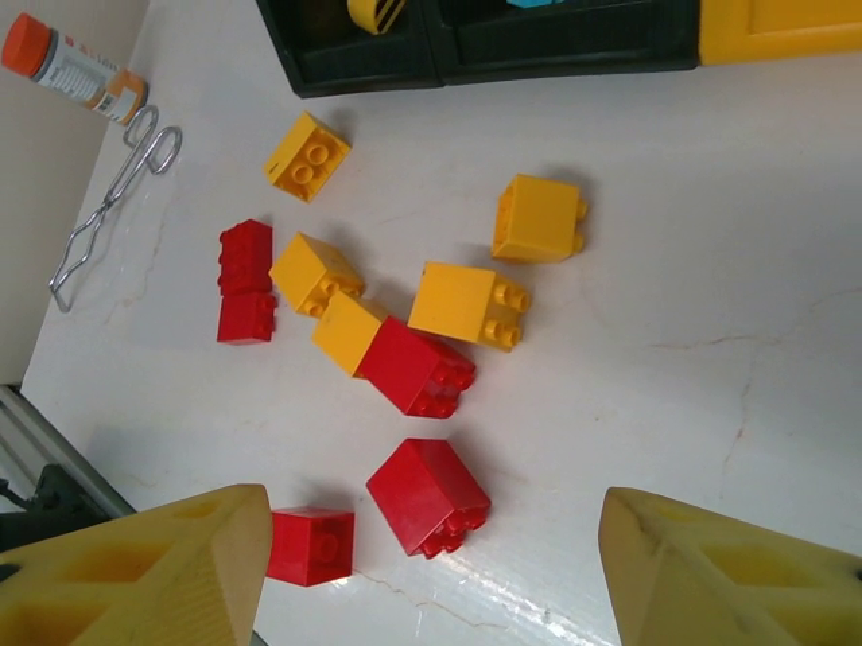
If the picture were mirrored top-to-bottom, would the red lego located at <428, 498> then sit nearer the top edge than the yellow lego located at <468, 303>?
yes
Rotate this image 180 degrees: would the red lego located at <428, 498> then appear lower than the yellow lego located at <468, 303>?
no
